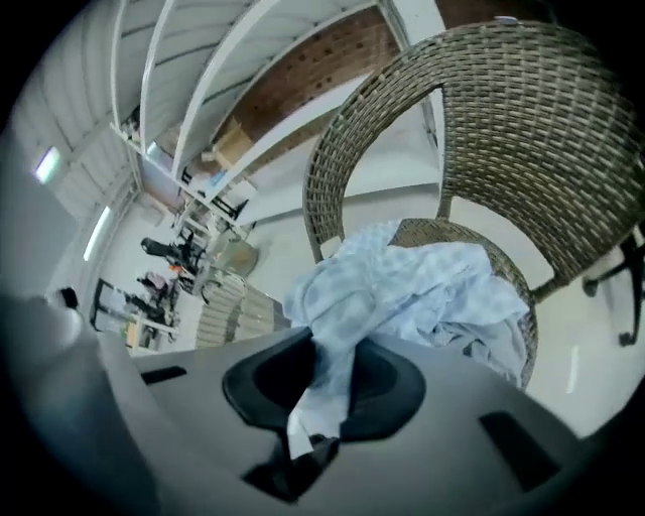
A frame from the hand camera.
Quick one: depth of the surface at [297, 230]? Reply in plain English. The z-distance from the camera to the surface at [297, 230] is 45.6 inches.
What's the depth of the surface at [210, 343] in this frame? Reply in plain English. The depth of the surface at [210, 343] is 21.2 inches.
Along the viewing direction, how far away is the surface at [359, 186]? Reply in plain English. In camera coordinates, the surface at [359, 186] has a depth of 29.6 inches.
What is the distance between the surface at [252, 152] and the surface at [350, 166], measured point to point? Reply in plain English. The vector from the surface at [252, 152] to the surface at [350, 166] has a length of 30.1 inches.
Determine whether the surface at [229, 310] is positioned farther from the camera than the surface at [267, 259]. Nope
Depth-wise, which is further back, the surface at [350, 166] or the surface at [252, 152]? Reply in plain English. Of the two, the surface at [350, 166] and the surface at [252, 152], the farther is the surface at [252, 152].
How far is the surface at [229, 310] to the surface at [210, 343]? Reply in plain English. The surface at [229, 310] and the surface at [210, 343] are 7.1 inches apart.
